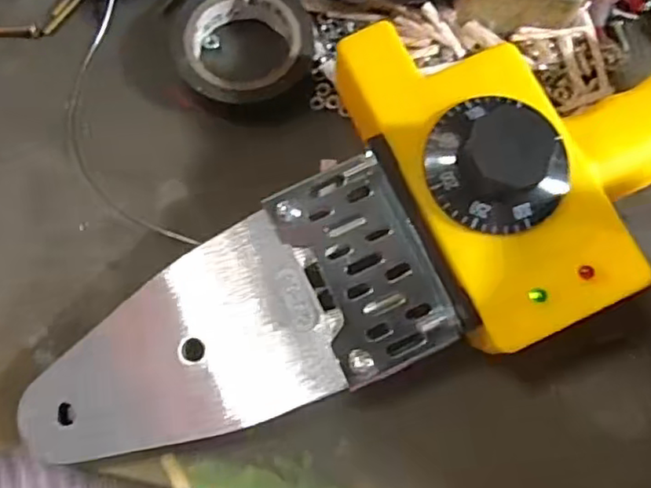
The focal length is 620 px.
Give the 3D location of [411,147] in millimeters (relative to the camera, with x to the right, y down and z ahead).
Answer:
(30, -35, 220)

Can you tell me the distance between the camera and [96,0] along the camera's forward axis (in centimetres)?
28.1

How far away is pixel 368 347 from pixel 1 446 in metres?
0.143

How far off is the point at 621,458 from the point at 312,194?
0.491ft

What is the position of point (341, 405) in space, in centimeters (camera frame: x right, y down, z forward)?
(0.6, 6.1, 24.2)

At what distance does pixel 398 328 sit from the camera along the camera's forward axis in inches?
8.98

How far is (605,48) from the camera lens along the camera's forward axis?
0.922 feet

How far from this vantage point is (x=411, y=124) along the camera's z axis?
220mm

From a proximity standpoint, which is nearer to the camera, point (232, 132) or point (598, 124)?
point (598, 124)

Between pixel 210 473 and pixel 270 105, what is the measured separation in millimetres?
154

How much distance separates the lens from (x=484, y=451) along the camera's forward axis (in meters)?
0.242

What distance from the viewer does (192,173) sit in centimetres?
26.6

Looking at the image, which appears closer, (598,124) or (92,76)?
(598,124)

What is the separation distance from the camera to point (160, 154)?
267 millimetres

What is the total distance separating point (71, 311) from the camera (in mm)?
244

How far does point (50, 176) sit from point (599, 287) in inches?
8.68

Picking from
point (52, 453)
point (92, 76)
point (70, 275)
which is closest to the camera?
point (52, 453)

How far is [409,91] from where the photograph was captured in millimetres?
221

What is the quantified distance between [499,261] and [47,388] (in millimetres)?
169

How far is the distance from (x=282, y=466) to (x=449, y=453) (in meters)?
0.063

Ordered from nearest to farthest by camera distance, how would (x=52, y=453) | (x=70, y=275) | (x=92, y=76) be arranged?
(x=52, y=453)
(x=70, y=275)
(x=92, y=76)

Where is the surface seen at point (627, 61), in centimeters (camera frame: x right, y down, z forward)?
(13.6, -8.3, 28.1)

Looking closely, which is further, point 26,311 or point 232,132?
point 232,132
